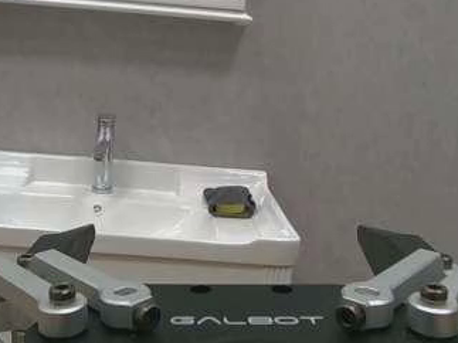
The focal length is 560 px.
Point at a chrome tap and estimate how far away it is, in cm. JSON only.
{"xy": [101, 186], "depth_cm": 122.3}
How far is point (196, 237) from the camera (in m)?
0.883
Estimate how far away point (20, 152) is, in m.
1.287
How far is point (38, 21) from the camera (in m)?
1.258
